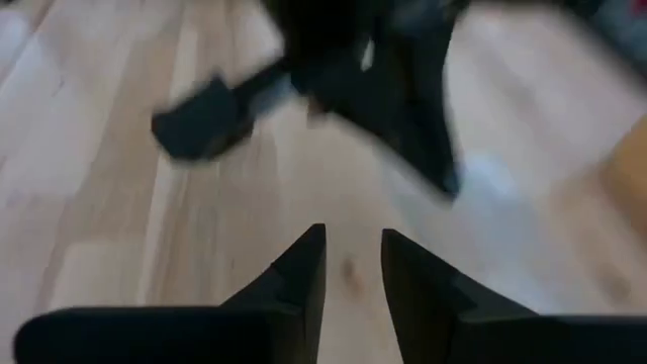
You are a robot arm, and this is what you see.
Say how far the spot at (401, 30) is from the spot at (447, 334).
Options: 0.42 m | 0.21 m | 0.10 m
0.10 m

Can you tell me which is farther away, the spot at (401, 30) or the spot at (200, 209)?
Options: the spot at (401, 30) | the spot at (200, 209)
the spot at (200, 209)

Give me the depth of the spot at (418, 86).
Options: 0.21 m | 0.52 m | 0.13 m | 0.33 m
0.13 m

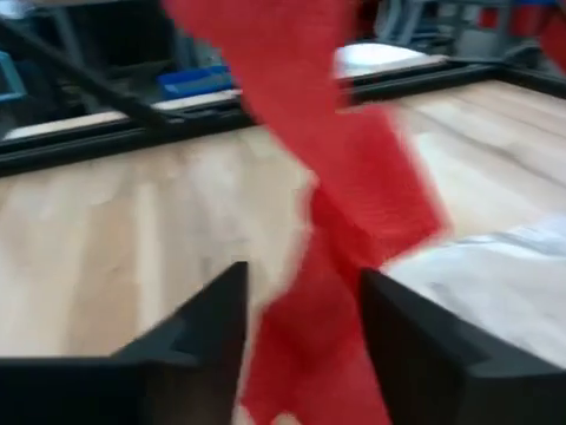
Say how far the spot at (77, 121) is from the spot at (412, 355).
Options: 0.60 m | 0.39 m | 0.25 m
0.60 m

Can you tell me which is farther away, the spot at (453, 47) or the spot at (77, 121)?
Options: the spot at (77, 121) | the spot at (453, 47)
the spot at (453, 47)

Give me the depth of the spot at (172, 163).
Options: 0.41 m | 0.28 m
0.41 m

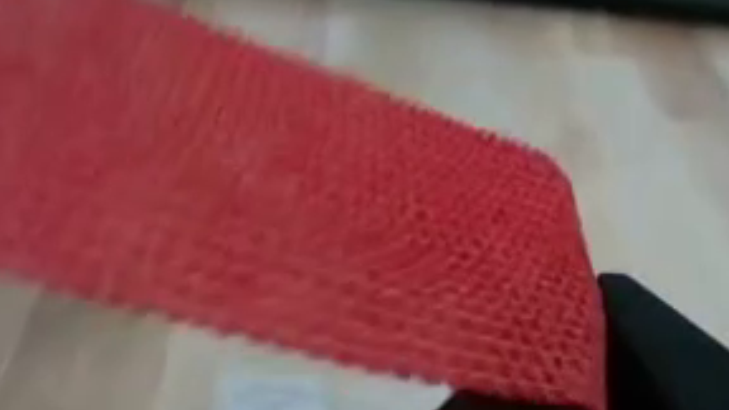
Say how far the spot at (710, 353) is from the spot at (340, 39).
Options: 0.38 m | 0.24 m
0.38 m

Can you tell me which is farther away, the spot at (130, 358) or the spot at (656, 89)?
Options: the spot at (656, 89) | the spot at (130, 358)
the spot at (656, 89)

Give me the depth of the spot at (418, 74).
Options: 1.31 m | 0.24 m | 0.42 m | 0.74 m
0.42 m

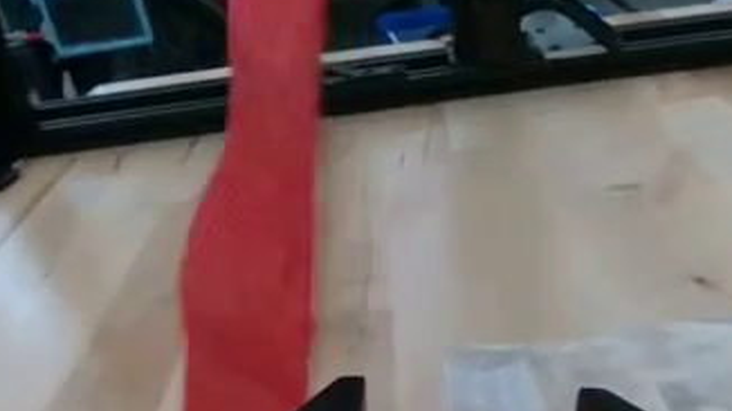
Say how far the spot at (717, 183) is from the spot at (198, 25).
Options: 0.34 m | 0.60 m
0.34 m

Can you tell me which is farther away, the spot at (717, 183) or the spot at (3, 88)?
Options: the spot at (3, 88) | the spot at (717, 183)
the spot at (3, 88)

Give me the depth of the spot at (198, 25).
Options: 0.51 m | 0.80 m
0.51 m

